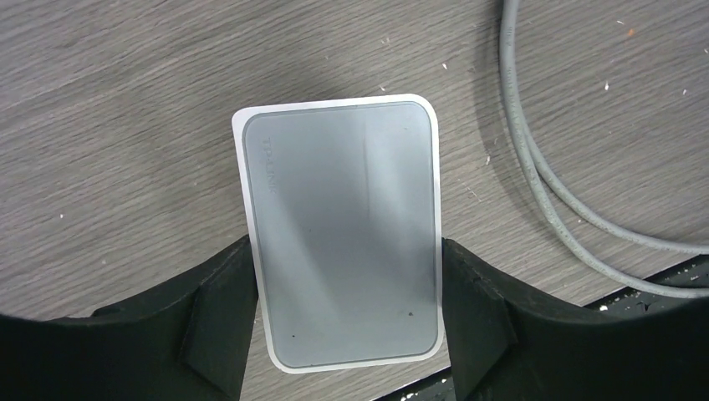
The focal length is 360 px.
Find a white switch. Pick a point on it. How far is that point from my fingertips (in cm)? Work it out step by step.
Where the fingertips would meet: pixel (348, 246), depth ≈ 14.9 cm
White switch: pixel (343, 192), depth ≈ 12.6 cm
Forward = object depth - fingertip depth = 12.6 - 14.9 = -2.3 cm
Right of the fingertips ≈ -0.1 cm
Down from the fingertips ≈ -2.1 cm
Straight-line distance = √(forward² + right² + down²) = √((-2.3)² + (-0.1)² + (-2.1)²) = 3.1 cm
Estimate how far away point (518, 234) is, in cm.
21.4
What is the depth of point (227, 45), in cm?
17.2
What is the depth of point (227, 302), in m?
0.103
